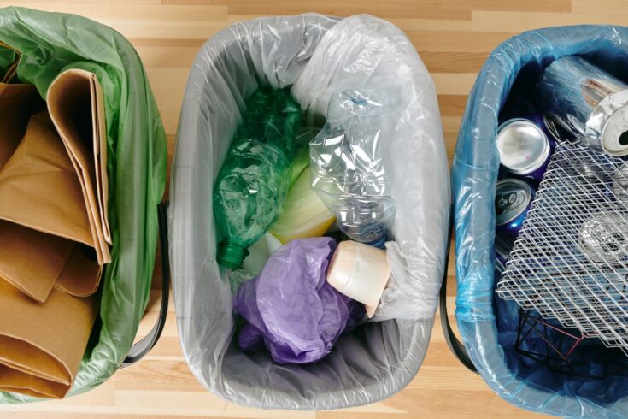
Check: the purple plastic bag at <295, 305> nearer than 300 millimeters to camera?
No
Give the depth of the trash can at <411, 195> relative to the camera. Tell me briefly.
Depth: 768 millimeters.
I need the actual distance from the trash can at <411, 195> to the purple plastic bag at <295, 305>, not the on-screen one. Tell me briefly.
181 millimeters or so.
